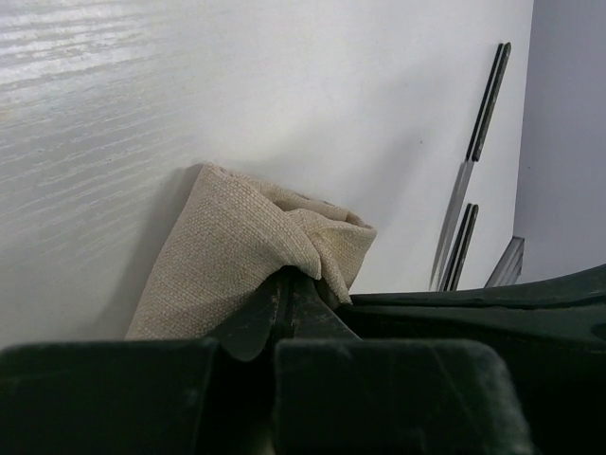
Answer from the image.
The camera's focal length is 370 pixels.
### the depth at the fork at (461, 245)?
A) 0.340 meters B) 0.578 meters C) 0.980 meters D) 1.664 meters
A

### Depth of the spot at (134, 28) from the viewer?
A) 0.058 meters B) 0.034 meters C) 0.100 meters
C

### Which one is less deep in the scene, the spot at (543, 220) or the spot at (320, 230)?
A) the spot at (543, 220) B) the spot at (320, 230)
B

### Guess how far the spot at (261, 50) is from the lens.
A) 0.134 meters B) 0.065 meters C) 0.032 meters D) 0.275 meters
A

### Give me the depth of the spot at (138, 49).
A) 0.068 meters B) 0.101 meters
B

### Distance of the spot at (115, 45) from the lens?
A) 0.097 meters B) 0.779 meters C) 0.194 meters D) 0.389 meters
A

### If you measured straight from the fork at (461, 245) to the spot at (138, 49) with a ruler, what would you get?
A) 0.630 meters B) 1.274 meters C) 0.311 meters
C

